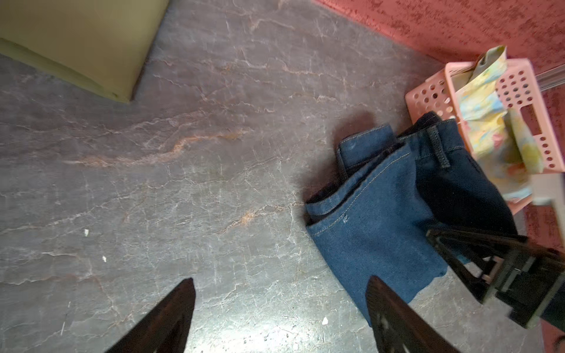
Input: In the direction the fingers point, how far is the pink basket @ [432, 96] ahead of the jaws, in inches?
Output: 12.1
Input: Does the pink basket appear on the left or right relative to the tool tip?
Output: right
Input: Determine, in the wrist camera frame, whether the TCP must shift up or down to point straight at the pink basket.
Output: up
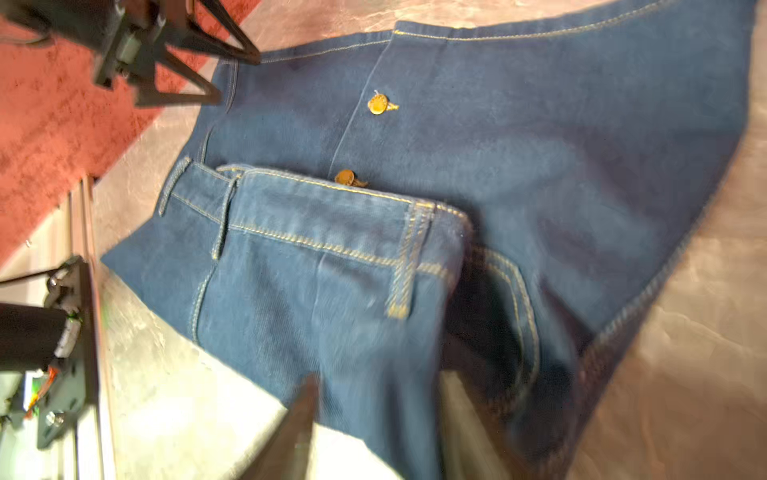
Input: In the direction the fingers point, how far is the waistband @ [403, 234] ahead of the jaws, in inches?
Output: 2.9
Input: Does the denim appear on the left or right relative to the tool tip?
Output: right
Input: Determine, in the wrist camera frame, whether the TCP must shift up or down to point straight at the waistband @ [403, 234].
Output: up
